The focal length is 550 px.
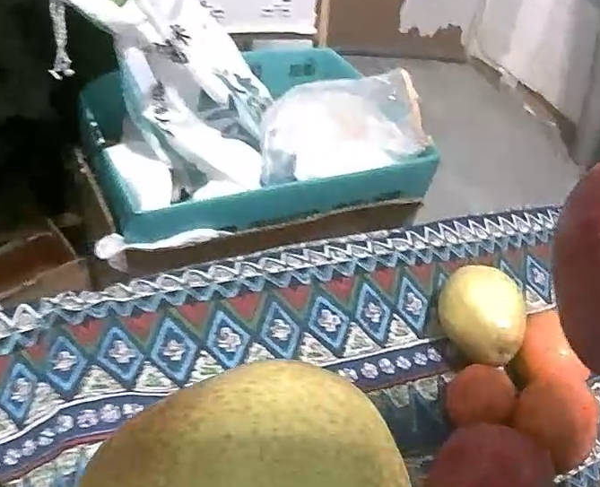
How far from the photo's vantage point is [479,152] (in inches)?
55.42

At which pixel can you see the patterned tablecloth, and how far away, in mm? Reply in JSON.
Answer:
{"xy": [147, 359], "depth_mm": 320}

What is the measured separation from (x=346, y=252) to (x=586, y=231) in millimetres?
279

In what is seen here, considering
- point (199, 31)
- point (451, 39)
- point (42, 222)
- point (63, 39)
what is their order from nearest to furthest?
point (63, 39) → point (199, 31) → point (42, 222) → point (451, 39)

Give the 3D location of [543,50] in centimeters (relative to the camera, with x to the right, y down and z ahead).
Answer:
(80.3, -68.2, 163.3)

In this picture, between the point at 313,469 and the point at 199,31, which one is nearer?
the point at 313,469

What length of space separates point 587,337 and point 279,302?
253mm

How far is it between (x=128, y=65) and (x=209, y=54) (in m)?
0.147

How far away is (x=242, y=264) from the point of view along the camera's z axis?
1.274ft

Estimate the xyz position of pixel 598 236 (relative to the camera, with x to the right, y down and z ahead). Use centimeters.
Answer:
(8.1, -0.7, 13.5)

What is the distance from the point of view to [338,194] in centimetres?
55.5

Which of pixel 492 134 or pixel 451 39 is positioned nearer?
pixel 492 134

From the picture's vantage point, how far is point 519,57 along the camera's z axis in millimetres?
1721

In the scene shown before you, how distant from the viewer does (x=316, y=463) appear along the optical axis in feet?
0.270

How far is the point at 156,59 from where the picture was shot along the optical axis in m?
0.490

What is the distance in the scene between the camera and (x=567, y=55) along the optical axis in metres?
1.561

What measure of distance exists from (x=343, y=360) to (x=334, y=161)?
0.277 m

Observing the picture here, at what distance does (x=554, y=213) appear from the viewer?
0.515 m

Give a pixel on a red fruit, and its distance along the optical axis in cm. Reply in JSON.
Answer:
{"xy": [491, 478], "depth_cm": 26.0}

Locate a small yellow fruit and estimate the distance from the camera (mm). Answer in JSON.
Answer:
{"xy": [482, 317], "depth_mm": 351}

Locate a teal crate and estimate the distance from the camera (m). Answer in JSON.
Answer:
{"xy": [272, 201], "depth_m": 0.519}
